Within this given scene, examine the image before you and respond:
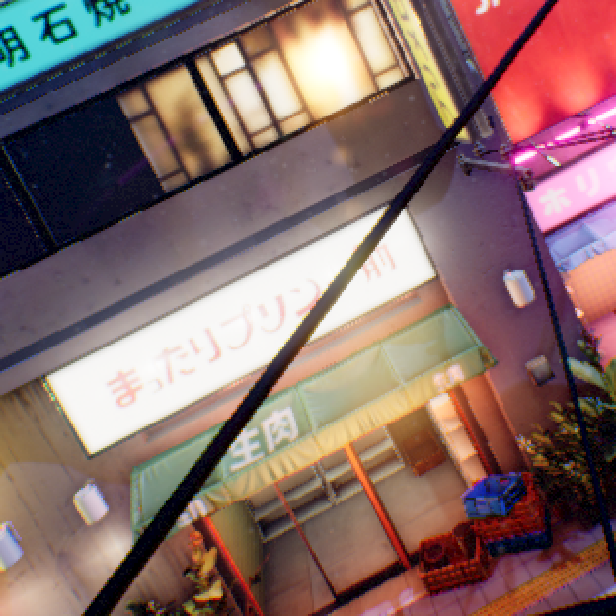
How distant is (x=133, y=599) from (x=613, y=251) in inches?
443

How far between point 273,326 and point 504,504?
13.1ft

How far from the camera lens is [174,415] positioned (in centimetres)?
992

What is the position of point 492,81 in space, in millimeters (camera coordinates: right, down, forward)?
(622, -761, 1984)

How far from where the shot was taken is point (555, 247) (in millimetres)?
11270

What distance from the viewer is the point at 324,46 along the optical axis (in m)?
8.61

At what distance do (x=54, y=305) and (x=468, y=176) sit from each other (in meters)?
5.91

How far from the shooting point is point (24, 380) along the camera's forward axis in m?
9.02

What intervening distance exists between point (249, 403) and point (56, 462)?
911 cm

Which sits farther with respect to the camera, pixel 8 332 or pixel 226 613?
pixel 226 613

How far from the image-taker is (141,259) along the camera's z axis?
8.68m

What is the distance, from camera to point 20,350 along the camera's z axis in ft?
29.2

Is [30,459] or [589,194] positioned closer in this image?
[30,459]

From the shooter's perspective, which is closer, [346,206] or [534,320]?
[346,206]

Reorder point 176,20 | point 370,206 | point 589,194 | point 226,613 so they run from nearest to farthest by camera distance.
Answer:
point 176,20
point 370,206
point 226,613
point 589,194

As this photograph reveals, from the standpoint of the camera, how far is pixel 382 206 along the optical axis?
884 centimetres

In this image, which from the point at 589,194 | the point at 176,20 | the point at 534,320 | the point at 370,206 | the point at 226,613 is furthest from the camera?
the point at 589,194

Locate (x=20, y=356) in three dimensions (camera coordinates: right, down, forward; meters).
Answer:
(-3.78, 0.53, 8.92)

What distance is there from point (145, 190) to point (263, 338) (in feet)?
8.89

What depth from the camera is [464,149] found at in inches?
338

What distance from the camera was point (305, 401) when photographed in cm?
919

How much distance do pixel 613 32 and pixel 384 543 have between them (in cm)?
945

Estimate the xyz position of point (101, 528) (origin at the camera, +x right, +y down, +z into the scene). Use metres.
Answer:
(-2.89, 2.97, 10.02)
